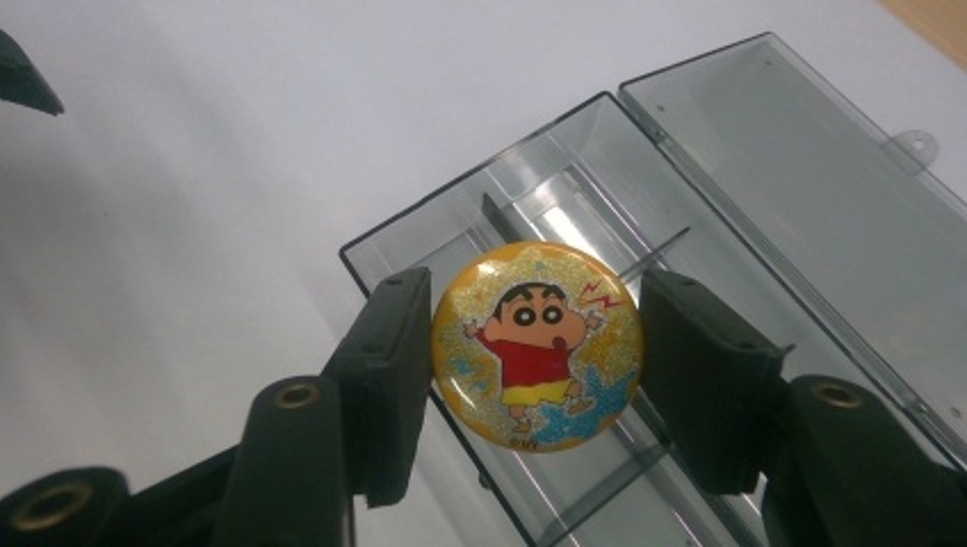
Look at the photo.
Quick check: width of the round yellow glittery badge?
3.6 centimetres
